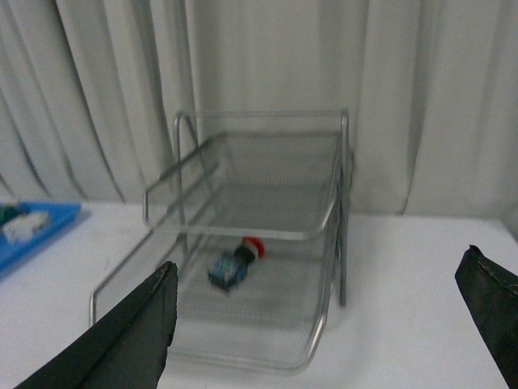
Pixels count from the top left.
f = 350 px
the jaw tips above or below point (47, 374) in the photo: above
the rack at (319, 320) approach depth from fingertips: 15.1 cm
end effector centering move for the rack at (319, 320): 3.4 cm to the right and 21.5 cm down
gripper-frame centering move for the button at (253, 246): 4.0 cm to the left and 23.5 cm down
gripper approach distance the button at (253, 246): 28.6 cm
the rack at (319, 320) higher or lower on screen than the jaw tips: lower
